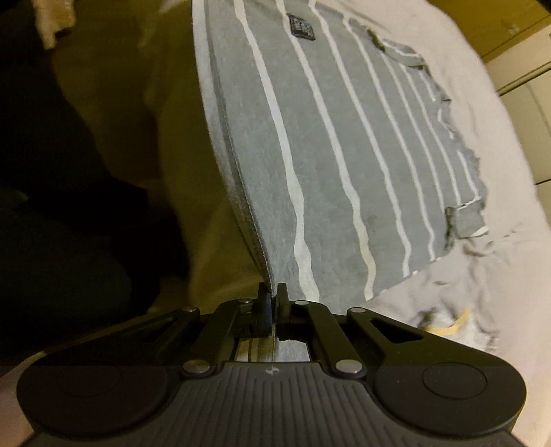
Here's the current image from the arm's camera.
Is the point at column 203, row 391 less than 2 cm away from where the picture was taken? No.
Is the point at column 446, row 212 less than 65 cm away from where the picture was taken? Yes.
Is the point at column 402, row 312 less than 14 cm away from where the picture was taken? No.
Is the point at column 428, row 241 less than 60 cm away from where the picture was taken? Yes.
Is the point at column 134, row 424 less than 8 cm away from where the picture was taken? Yes.
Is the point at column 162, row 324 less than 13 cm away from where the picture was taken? Yes.
